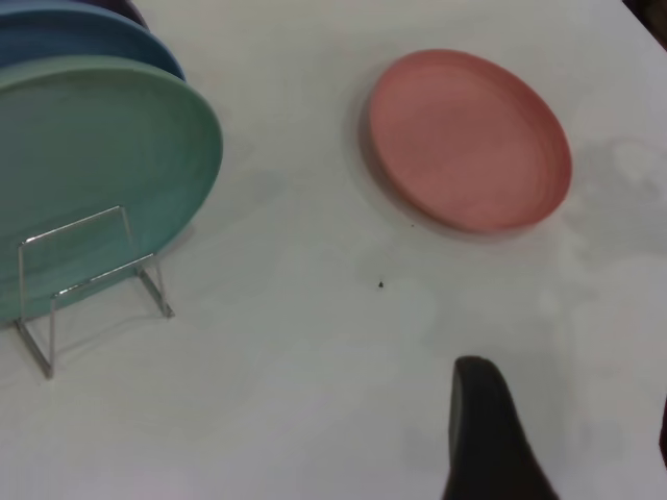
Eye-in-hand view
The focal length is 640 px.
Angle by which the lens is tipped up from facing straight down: 33 deg
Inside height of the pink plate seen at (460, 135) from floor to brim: 1.4cm
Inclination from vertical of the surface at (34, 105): 0 deg
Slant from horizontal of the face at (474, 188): 0 deg
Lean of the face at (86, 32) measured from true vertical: 9 deg
